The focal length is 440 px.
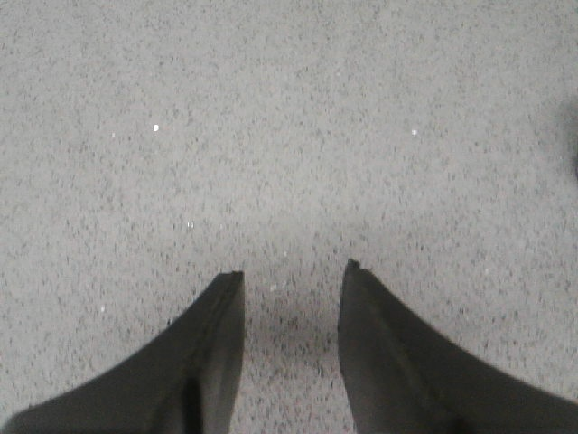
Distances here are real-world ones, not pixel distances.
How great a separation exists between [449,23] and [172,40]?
253mm

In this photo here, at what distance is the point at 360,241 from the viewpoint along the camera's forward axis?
12.94 inches

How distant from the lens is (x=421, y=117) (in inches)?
14.48

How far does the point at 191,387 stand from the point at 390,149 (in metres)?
0.310

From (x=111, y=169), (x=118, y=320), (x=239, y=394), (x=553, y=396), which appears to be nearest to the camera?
(x=553, y=396)

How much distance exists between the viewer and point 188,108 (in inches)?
14.99

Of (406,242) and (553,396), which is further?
(406,242)

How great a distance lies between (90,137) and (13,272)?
120mm

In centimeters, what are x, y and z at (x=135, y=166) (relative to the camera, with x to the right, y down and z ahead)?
(-12.5, -2.4, 36.1)

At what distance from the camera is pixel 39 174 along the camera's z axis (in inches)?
14.23

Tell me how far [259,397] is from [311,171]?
0.549 ft

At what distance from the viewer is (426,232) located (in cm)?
32.9

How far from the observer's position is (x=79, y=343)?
30.8cm

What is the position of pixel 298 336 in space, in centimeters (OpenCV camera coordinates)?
(0.6, 9.6, 30.5)

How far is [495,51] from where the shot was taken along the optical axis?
391mm

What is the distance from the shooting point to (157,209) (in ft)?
1.132

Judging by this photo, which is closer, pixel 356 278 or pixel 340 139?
pixel 356 278

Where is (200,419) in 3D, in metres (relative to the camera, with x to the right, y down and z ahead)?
(-0.016, 0.039, 0.077)

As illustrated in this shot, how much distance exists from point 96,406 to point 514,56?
422mm

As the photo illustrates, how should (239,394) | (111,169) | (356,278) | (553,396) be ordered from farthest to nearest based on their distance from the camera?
(111,169), (239,394), (356,278), (553,396)

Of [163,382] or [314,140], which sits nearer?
[163,382]

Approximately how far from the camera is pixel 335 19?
41.2 cm

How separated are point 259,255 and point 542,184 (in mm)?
221
